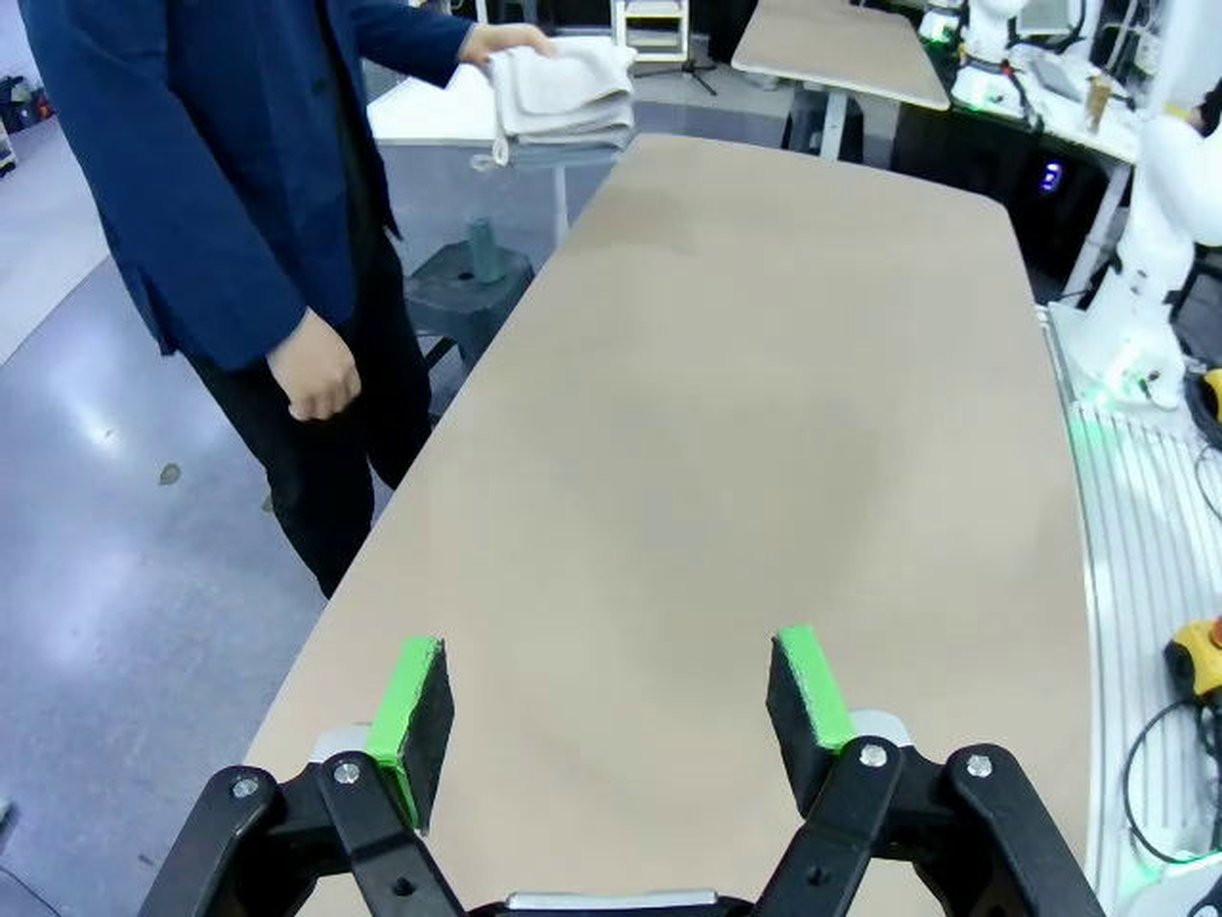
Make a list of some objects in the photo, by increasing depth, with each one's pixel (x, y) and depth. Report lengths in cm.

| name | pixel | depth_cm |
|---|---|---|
| brown cup | [1098, 96] | 135.4 |
| dark gray stool | [443, 297] | 151.8 |
| green cylindrical object | [487, 264] | 153.5 |

